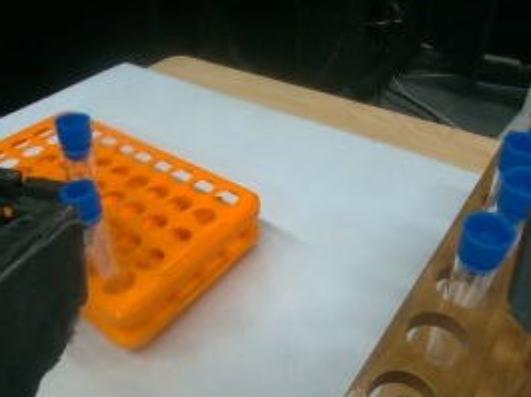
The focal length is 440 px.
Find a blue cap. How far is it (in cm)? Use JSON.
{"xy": [489, 235], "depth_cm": 14.7}
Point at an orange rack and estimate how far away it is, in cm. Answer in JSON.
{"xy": [179, 213], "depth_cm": 28.6}
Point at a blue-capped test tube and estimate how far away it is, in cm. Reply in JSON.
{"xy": [79, 193], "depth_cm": 19.9}
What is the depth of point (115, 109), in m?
0.519
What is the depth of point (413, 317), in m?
0.168
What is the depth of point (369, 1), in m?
1.537
